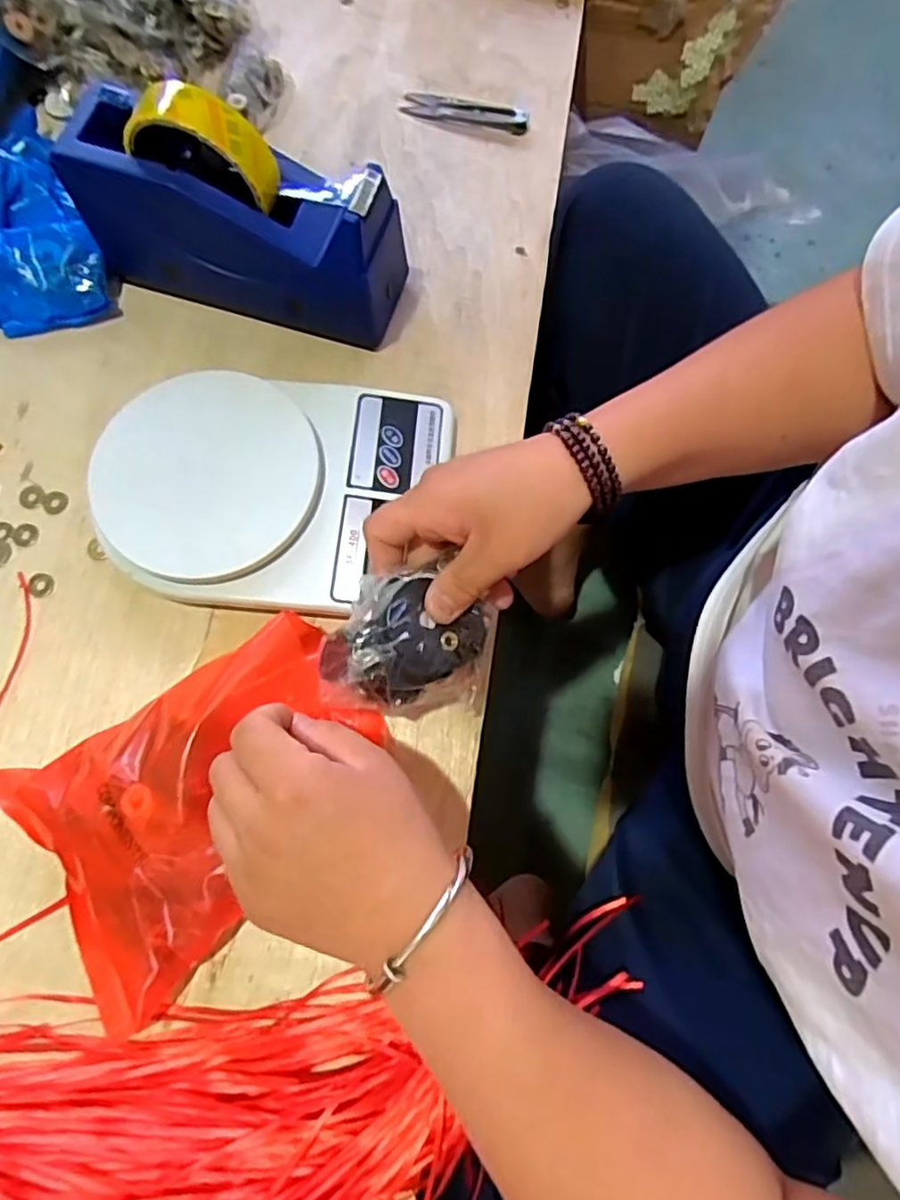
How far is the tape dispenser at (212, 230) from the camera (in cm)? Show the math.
Opposite edges: (52, 165), (407, 270)
Physical size ~ 23.4 cm
Apparent size = sqrt((407 - 52)**2 + (270 - 165)**2) = 370 px
Focal length ~ 660 px
Distance = focal length * physical size / apparent size = 660 * 23.4 / 370 = 41.7 cm
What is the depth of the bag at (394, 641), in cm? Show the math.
Opposite edges: (323, 643), (486, 642)
Physical size ~ 8.7 cm
Apparent size = sqrt((486 - 323)**2 + (643 - 642)**2) = 163 px
Distance = focal length * physical size / apparent size = 660 * 8.7 / 163 = 35.2 cm
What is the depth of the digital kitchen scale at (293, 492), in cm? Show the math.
Opposite edges: (111, 418), (449, 458)
Physical size ~ 21.1 cm
Apparent size = sqrt((449 - 111)**2 + (458 - 418)**2) = 340 px
Distance = focal length * physical size / apparent size = 660 * 21.1 / 340 = 41.0 cm
